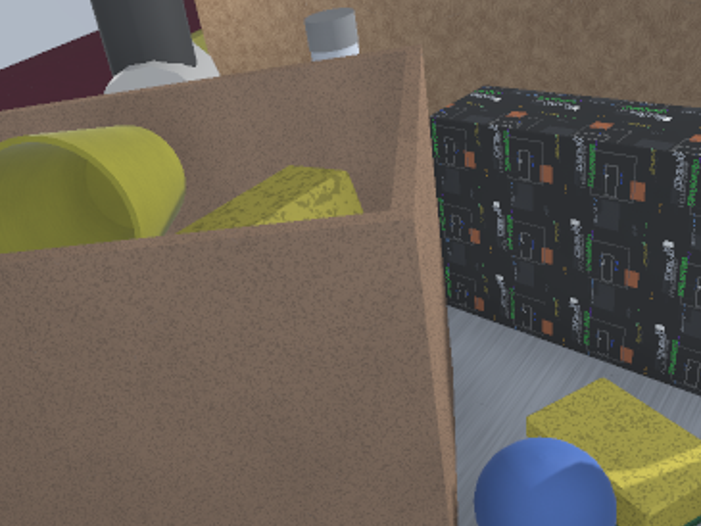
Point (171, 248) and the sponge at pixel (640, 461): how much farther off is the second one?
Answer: The gap is 5.0 inches.
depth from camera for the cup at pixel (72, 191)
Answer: Roughly 16.4 inches.
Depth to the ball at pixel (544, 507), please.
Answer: 13.1 inches or so.
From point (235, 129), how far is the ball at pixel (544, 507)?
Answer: My estimate is 10.3 inches.
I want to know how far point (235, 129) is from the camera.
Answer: Close to 17.1 inches.
